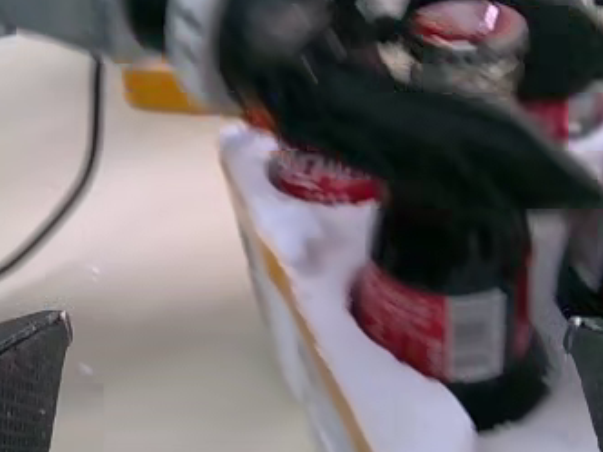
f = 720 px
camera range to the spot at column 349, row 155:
20.1cm
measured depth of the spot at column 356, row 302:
23.5cm
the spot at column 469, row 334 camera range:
21.7cm
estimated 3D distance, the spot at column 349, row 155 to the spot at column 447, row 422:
7.9cm
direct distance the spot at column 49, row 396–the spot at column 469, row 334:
15.3cm
